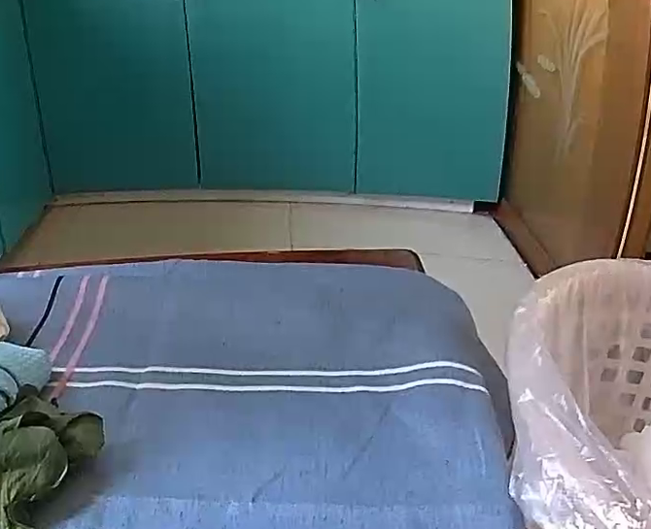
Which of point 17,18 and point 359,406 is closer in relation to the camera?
point 359,406

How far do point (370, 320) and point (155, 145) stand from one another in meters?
1.335

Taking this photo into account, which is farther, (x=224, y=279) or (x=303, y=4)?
(x=303, y=4)

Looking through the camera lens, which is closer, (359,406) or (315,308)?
(359,406)

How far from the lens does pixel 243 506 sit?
0.235 meters

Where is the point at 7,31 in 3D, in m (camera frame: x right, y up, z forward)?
(-0.720, 0.618, 1.255)

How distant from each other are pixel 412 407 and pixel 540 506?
9.5cm

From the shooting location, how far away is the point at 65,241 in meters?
1.412

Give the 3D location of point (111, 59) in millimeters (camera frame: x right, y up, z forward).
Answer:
(-512, 553, 1429)

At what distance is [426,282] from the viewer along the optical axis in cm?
40.5

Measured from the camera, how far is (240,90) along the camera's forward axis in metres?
1.508

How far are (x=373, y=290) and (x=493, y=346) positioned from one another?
846mm

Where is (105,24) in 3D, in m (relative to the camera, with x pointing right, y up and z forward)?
(-0.511, 0.640, 1.387)

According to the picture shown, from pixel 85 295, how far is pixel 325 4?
4.145 ft

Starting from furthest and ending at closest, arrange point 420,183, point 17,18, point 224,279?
point 420,183, point 17,18, point 224,279

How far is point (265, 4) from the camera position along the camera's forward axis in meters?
1.412

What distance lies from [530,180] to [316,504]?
55.95 inches

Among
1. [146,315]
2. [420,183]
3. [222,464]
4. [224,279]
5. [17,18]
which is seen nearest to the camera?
[222,464]

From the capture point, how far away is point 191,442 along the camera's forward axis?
267mm

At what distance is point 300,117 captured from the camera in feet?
5.101

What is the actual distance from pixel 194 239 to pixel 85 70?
1.783 ft

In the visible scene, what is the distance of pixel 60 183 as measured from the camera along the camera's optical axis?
61.83 inches

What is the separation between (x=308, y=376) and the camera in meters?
0.313
